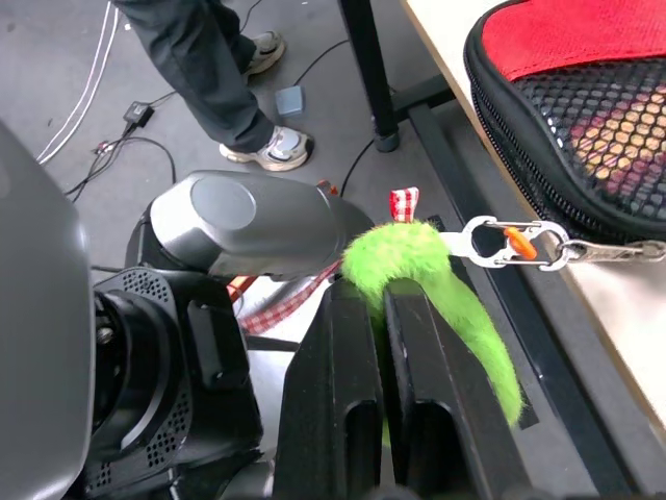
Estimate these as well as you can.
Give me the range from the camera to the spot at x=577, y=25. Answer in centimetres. It's about 18.2 cm away.
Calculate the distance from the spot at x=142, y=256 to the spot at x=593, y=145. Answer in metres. Best guess: 0.259 m.
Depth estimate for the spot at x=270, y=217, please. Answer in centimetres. That's 31.6 cm.
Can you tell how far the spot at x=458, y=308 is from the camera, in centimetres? Approximately 10.1 cm.
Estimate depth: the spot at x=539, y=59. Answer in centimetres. Looks like 17.6 cm.
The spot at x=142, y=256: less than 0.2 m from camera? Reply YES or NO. NO
